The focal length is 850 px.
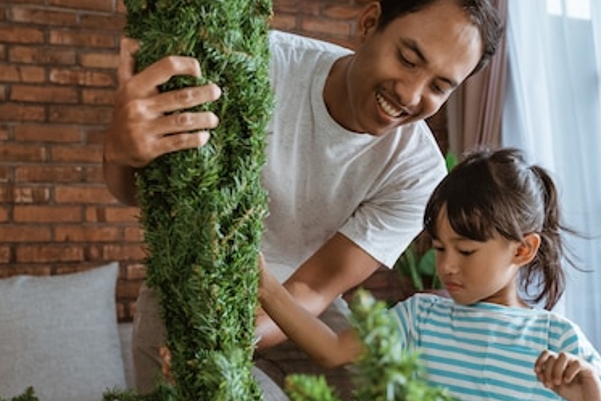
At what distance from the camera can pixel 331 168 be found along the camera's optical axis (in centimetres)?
164

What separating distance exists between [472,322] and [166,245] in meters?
1.12

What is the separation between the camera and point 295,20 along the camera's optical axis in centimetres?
416

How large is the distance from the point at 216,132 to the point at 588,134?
3.13m

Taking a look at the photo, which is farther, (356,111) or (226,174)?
(356,111)

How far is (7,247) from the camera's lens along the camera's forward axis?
352cm

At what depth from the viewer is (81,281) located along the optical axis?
3239mm

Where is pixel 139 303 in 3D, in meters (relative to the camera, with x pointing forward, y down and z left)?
(1.51, 0.19, 0.29)

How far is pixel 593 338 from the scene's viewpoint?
3.35 meters

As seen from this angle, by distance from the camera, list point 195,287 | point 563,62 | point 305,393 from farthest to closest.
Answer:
point 563,62, point 195,287, point 305,393

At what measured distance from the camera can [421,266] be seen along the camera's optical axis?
381cm

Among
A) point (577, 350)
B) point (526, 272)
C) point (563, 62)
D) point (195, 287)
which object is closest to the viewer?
point (195, 287)

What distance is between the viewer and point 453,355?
1.55 metres

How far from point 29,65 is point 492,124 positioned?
2.09 m

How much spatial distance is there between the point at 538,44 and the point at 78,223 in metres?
2.14

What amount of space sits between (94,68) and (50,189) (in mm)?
574

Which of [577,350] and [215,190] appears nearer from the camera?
[215,190]

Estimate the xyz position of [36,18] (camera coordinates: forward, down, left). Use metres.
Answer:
(3.64, -0.79, 1.14)

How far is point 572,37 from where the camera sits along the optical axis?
11.6 ft

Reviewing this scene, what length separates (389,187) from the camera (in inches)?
68.5

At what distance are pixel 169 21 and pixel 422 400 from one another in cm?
32

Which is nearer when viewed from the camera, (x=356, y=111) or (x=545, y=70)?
(x=356, y=111)

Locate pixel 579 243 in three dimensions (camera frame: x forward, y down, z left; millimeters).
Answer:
(3432, 175, -1111)
